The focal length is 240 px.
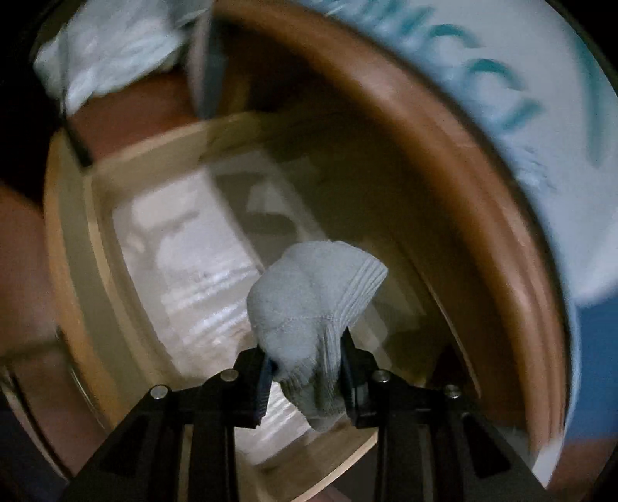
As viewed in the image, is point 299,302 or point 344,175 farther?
point 344,175

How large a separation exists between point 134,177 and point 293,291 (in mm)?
164

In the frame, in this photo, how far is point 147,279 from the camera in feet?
0.502

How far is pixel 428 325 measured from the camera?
23.4 centimetres

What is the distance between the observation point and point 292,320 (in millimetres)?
97

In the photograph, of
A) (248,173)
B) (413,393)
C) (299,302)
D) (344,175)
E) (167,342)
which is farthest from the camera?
(344,175)

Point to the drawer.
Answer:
(77, 247)

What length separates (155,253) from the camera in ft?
0.530

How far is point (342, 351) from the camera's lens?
0.097m

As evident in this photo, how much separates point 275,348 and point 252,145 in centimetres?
20.7

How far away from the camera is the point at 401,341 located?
0.704 ft

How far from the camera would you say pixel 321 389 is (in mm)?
93

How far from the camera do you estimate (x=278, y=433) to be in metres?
0.148

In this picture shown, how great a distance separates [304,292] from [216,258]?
0.345 feet

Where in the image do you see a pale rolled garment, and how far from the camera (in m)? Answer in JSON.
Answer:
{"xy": [313, 305], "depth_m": 0.100}

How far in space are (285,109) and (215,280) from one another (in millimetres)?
181

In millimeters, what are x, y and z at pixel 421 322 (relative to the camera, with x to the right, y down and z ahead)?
(127, 61, 232)

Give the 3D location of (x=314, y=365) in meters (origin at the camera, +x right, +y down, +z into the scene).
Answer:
(0.004, 0.042, 0.094)

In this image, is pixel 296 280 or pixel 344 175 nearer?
pixel 296 280
